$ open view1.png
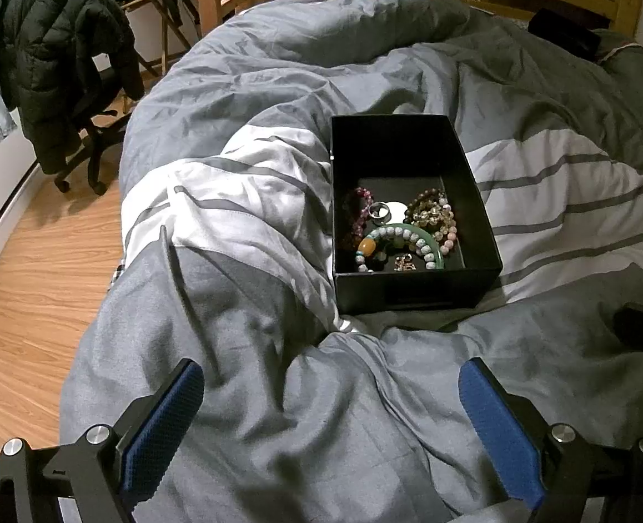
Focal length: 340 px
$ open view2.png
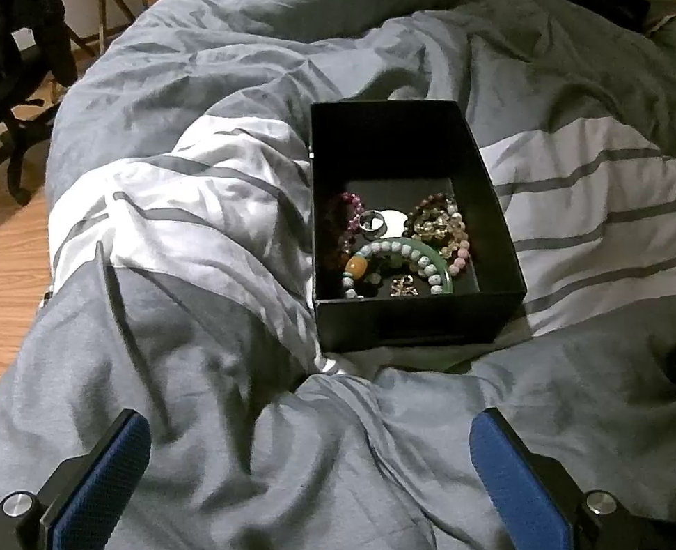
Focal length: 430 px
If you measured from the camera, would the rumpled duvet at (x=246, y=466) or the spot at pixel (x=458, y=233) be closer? The rumpled duvet at (x=246, y=466).
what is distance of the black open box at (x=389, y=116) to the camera 0.31m.
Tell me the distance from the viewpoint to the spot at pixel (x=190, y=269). 0.18m.
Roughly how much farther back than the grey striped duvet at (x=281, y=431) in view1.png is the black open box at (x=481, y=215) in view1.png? 0.08m.
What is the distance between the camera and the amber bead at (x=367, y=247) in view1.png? 0.27m.
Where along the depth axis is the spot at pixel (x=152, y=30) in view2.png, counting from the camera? 0.43m.
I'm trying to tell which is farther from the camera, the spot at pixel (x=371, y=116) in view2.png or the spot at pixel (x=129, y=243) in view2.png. The spot at pixel (x=371, y=116) in view2.png.
